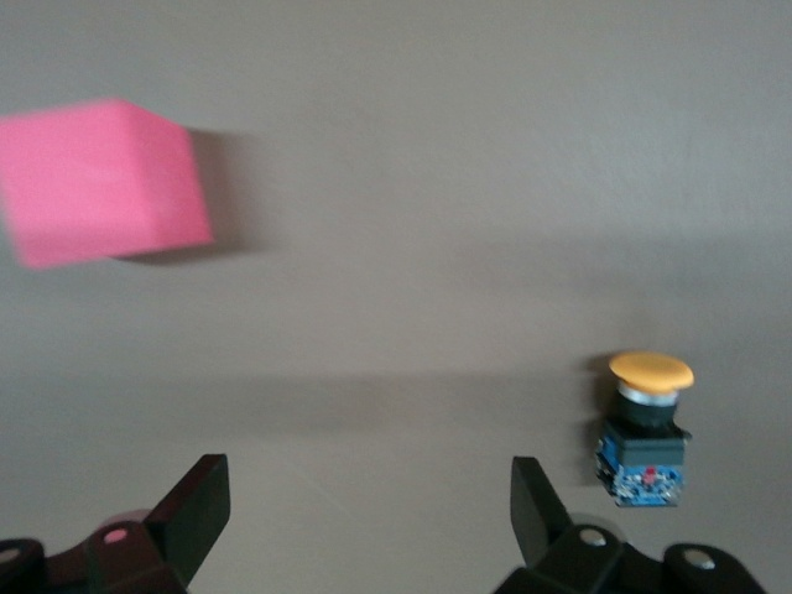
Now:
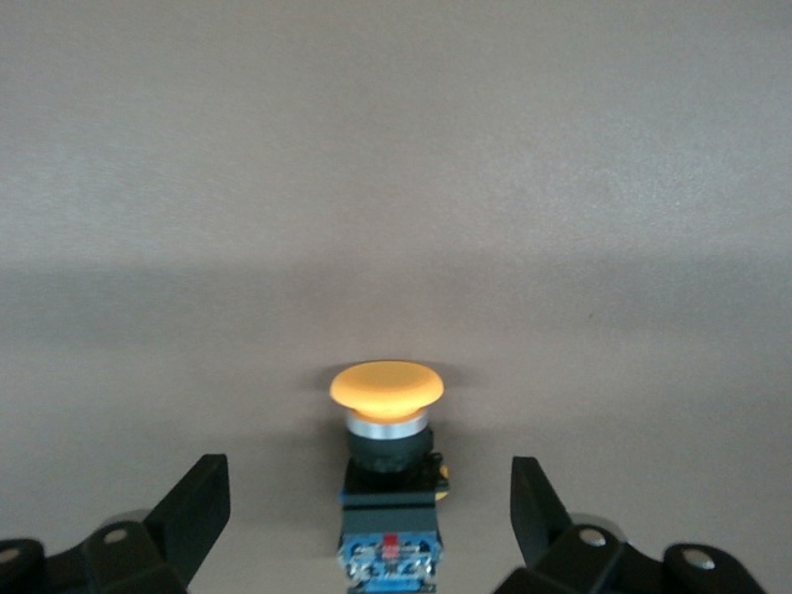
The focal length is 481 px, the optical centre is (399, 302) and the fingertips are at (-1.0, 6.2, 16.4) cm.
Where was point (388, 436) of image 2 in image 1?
[651, 404]
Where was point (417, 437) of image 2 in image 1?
[671, 407]
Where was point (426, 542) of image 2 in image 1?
[673, 472]
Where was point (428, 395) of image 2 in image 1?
[683, 381]
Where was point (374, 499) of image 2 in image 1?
[642, 443]
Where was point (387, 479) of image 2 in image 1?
[649, 430]
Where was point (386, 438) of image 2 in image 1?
[650, 405]
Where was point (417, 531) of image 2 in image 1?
[668, 465]
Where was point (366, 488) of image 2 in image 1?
[633, 436]
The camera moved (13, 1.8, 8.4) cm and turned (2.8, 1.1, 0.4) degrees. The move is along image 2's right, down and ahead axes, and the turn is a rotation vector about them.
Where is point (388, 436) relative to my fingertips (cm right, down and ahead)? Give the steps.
Same point in image 1: (651, 404)
Lens distortion: small
With the camera's turn undone = (651, 404) rotated by (-2.8, -1.1, -0.4) degrees = (643, 426)
Parallax in x = 643 − 388 = 255 px
Pixels from centre = 643 − 399 = 244 px
Depth = (focal length × move right − pixels from centre × move ahead) ÷ parallax = (481 × 13 − 244 × 8.4) ÷ 255 = (6253 − 2049.6) ÷ 255 = 4203.4 ÷ 255 = 16.5 cm
Right of the camera = (x − centre x) × depth ÷ focal length = (388 − 399) × 16.5 ÷ 481 = -0.4 cm
Down from the camera = (y − centre y) × depth ÷ focal length = (436 − 302) × 16.5 ÷ 481 = 4.6 cm
From the fingertips = (right, down, depth) − fingertips = (-0.4, 4.6, 16.5) − (-1.0, 6.2, 16.4) = (0.6, -1.6, 0.1) cm
Would closing now pinch that exact spot? maybe
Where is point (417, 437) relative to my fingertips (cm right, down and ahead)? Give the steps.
Same point in image 1: (671, 407)
Lens distortion: small
With the camera's turn undone = (671, 407) rotated by (-2.8, -1.1, -0.4) degrees = (663, 429)
Parallax in x = 663 − 417 = 246 px
Pixels from centre = 663 − 399 = 264 px
Depth = (focal length × move right − pixels from centre × move ahead) ÷ parallax = (481 × 13 − 264 × 8.4) ÷ 246 = (6253 − 2217.6) ÷ 246 = 4035.4 ÷ 246 = 16.4 cm
Right of the camera = (x − centre x) × depth ÷ focal length = (417 − 399) × 16.4 ÷ 481 = 0.6 cm
Down from the camera = (y − centre y) × depth ÷ focal length = (437 − 302) × 16.4 ÷ 481 = 4.6 cm
From the fingertips = (right, down, depth) − fingertips = (0.6, 4.6, 16.4) − (-1.0, 6.2, 16.4) = (1.6, -1.6, 0.0) cm
Would closing now pinch that exact spot? maybe
